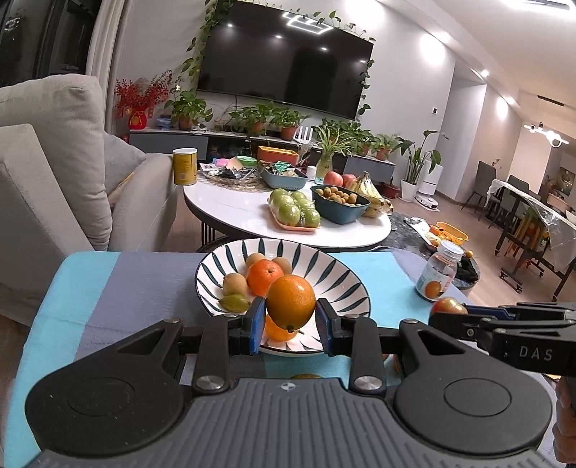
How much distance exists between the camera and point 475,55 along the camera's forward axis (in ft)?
8.121

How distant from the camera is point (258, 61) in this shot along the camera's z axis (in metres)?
2.060

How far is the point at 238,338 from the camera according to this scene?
9.9cm

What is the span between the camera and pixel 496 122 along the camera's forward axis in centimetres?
344.7

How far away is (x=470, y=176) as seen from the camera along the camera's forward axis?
3.735 metres

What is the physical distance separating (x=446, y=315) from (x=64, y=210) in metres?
0.534

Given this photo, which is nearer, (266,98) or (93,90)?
(93,90)

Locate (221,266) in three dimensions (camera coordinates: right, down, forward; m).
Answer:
(-0.075, 0.029, 0.302)

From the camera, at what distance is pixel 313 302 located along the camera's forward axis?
15.1 cm

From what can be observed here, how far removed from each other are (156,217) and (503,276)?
2569mm

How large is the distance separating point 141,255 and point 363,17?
3.189m

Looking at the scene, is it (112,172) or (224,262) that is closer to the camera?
(224,262)

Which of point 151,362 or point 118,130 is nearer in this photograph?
point 151,362

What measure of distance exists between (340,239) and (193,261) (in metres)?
0.499

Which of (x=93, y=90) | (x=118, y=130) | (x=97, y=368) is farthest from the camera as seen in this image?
(x=118, y=130)

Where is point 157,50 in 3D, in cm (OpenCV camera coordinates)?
(-112.7, -164.7, 169.7)

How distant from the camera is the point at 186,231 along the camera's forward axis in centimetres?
147.5

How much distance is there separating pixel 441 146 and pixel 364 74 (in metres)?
2.012

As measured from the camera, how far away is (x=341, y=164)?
2.715m

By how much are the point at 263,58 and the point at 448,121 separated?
121.65 inches

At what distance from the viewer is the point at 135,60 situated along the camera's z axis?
5.459 feet

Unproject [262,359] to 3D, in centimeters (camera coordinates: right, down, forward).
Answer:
(-2.3, 10.5, 22.5)

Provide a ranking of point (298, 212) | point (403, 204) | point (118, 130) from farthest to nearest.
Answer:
point (403, 204)
point (118, 130)
point (298, 212)
